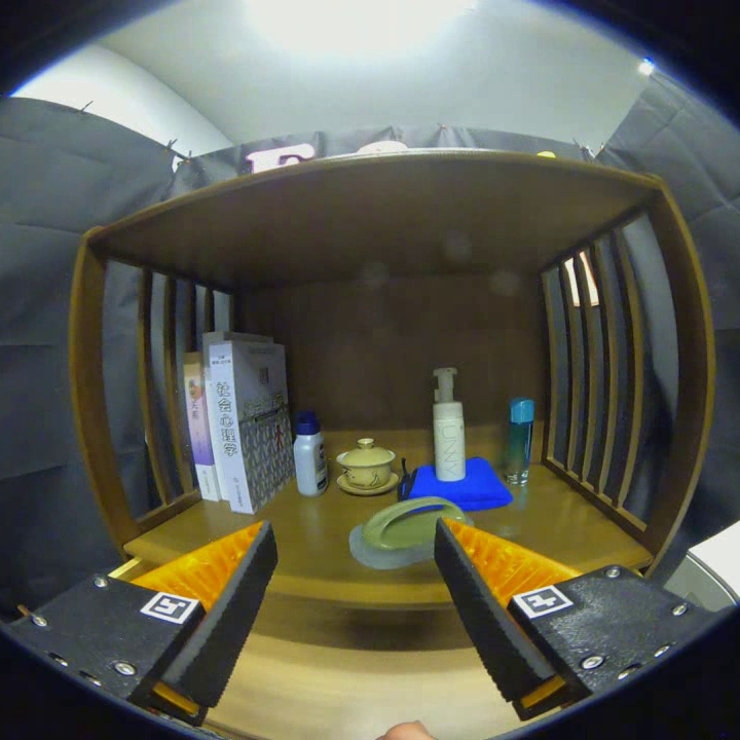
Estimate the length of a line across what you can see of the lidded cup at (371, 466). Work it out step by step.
Physical size ≈ 7.7 cm
Opposite edges: (337, 468), (395, 465)
Size in pixels = √((395 - 337)² + (468 - 465)²) = 58 px
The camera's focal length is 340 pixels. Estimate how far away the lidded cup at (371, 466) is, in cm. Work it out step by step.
Distance = focal length · physical size / size in pixels = 340 · 7.7 / 58 = 45.1 cm
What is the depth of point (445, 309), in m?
0.52
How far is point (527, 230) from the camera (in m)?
0.29
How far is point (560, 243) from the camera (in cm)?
31.8
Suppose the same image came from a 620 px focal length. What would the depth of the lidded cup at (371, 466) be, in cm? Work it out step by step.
Distance = focal length · physical size / size in pixels = 620 · 7.7 / 58 = 82.3 cm
